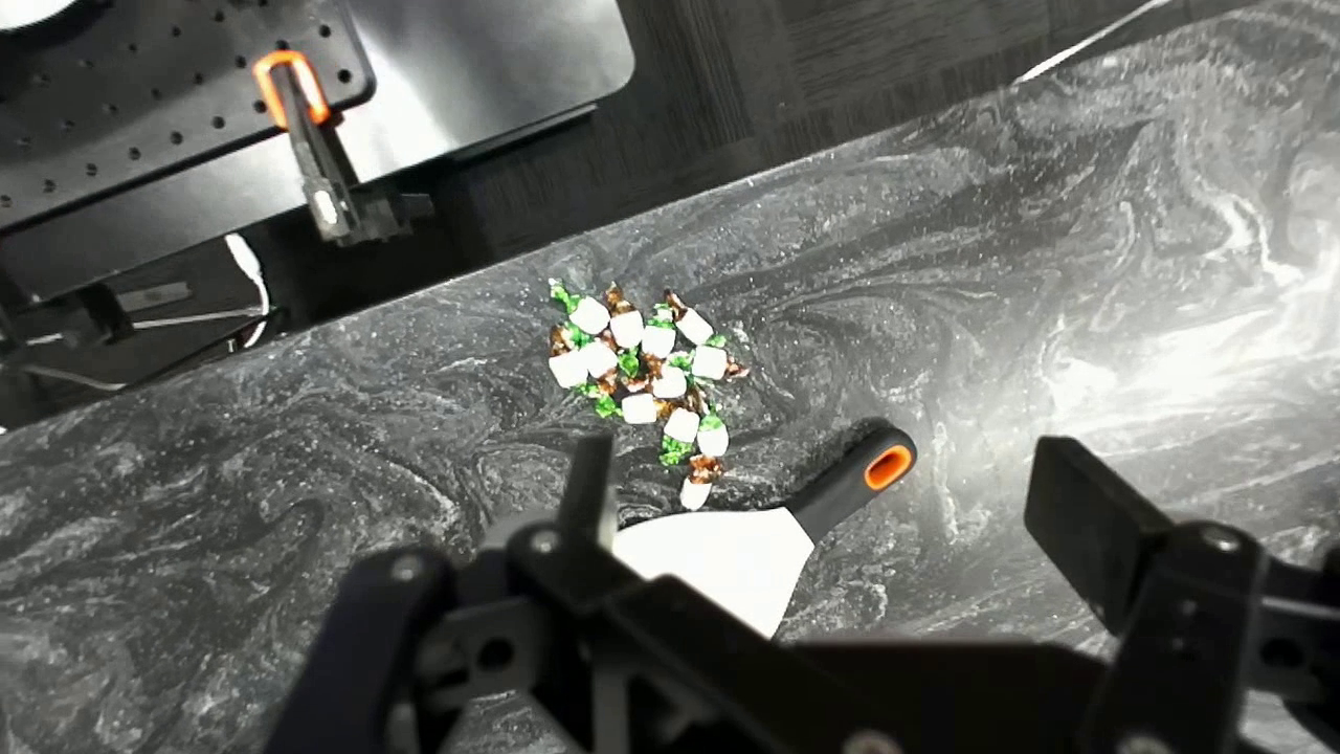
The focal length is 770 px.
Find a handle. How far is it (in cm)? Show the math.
Position in the image: (876, 462)
Opposite edges: (799, 522), (909, 437)
Size in pixels = sqrt((909 - 799)^2 + (522 - 437)^2) = 139 px
Actual size ≈ 9.6 cm
Distance = focal length * actual size / size in pixels = 770 * 9.6 / 139 = 53.2 cm
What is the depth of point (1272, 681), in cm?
11.6
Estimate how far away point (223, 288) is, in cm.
139.0
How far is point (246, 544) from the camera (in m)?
0.52
